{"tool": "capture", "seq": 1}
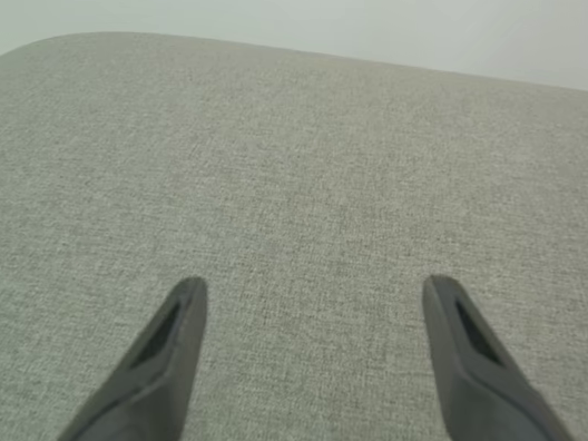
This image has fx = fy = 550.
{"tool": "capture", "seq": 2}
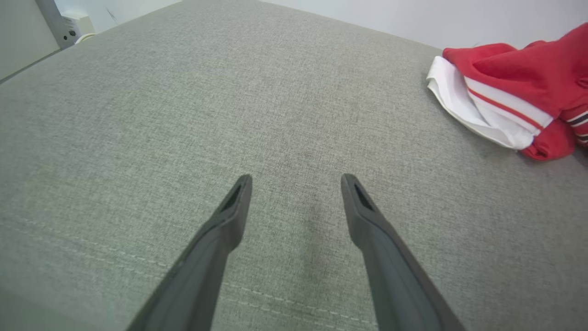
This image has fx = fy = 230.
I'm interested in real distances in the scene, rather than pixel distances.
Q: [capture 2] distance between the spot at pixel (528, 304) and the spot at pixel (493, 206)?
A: It comes to 6.5 centimeters.
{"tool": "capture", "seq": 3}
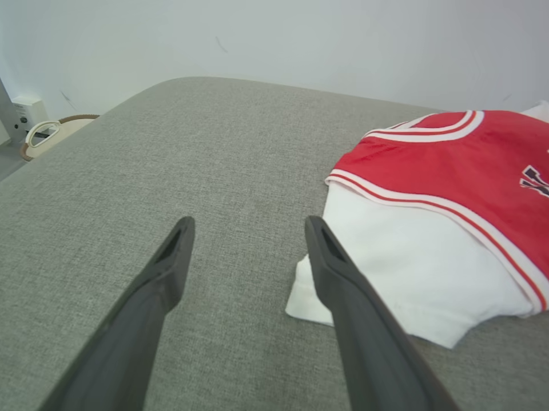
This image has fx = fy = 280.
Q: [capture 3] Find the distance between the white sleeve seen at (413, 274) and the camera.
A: I'd estimate 15.1 centimeters.
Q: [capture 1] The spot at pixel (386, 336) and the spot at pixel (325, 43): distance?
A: Looks like 48.4 centimeters.
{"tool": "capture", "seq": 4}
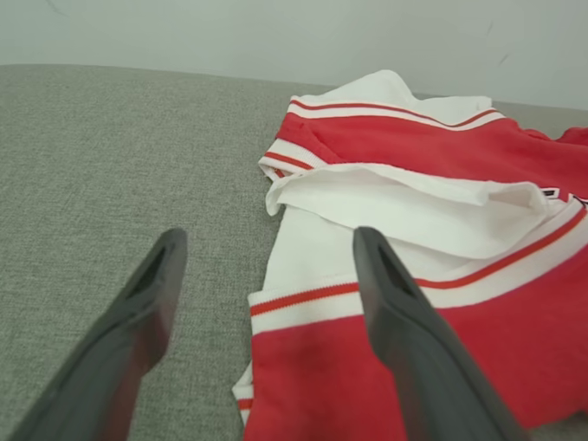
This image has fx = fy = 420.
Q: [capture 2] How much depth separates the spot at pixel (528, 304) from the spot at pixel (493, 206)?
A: 2.8 centimeters farther.
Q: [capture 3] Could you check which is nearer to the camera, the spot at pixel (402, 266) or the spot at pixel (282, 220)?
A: The nearer one is the spot at pixel (402, 266).
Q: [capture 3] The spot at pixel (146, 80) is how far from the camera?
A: It's roughly 61.4 centimeters from the lens.
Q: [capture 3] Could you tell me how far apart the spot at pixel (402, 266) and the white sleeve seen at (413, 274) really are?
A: It comes to 0.7 centimeters.
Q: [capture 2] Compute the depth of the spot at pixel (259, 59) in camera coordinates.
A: About 21.5 centimeters from the camera.
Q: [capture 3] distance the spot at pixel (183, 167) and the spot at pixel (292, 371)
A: ~16.7 centimeters
